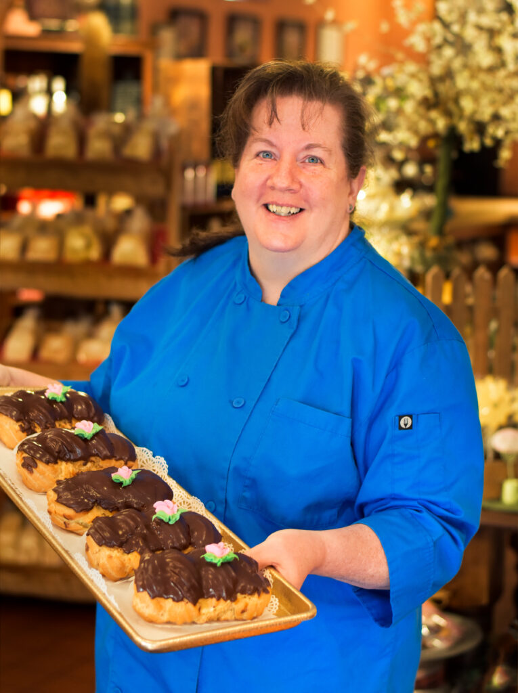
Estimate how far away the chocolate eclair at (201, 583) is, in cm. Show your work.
Edges: (133, 594), (269, 583)
Physical span ≈ 20.1 cm
Apparent span = √((269 - 133)² + (594 - 583)²) = 136 px
Focal length ≈ 850 px
Depth = focal length · physical span / apparent span = 850 · 20.1 / 136 = 125.6 cm
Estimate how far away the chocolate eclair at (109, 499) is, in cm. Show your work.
Edges: (50, 517), (161, 478)
Physical span ≈ 22.1 cm
Apparent span = √((161 - 50)² + (517 - 478)²) = 118 px
Depth = focal length · physical span / apparent span = 850 · 22.1 / 118 = 159.2 cm
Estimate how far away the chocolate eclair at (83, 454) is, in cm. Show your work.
Edges: (19, 473), (131, 442)
Physical span ≈ 24.2 cm
Apparent span = √((131 - 19)² + (473 - 442)²) = 116 px
Depth = focal length · physical span / apparent span = 850 · 24.2 / 116 = 177.3 cm
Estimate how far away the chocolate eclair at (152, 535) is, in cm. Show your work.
Edges: (87, 561), (203, 515)
Physical span ≈ 21.1 cm
Apparent span = √((203 - 87)² + (561 - 515)²) = 125 px
Depth = focal length · physical span / apparent span = 850 · 21.1 / 125 = 143.5 cm
